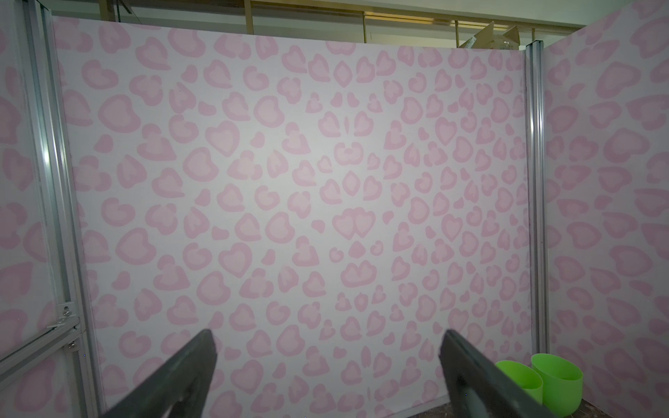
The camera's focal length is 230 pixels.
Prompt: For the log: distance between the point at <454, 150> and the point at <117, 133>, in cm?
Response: ~83.5 cm.

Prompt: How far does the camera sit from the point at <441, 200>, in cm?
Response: ~68.3 cm.

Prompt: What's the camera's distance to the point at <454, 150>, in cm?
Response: ~68.9 cm.

